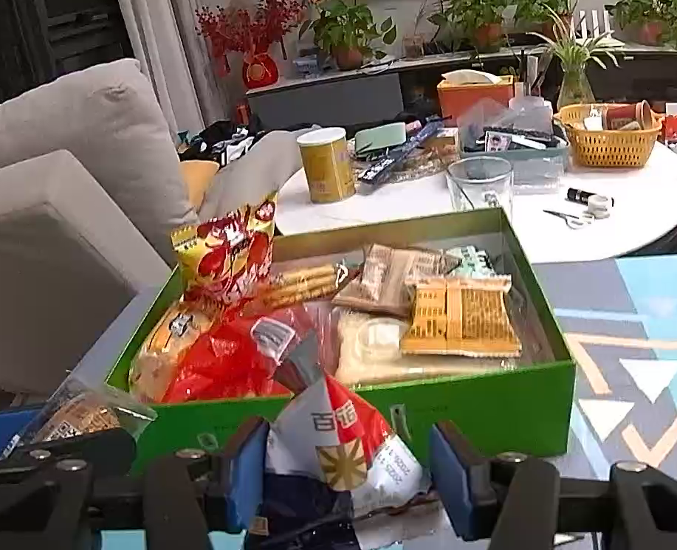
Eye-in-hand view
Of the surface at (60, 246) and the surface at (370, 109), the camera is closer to the surface at (60, 246).
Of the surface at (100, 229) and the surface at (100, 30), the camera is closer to the surface at (100, 229).
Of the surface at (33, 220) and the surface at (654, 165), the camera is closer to the surface at (33, 220).
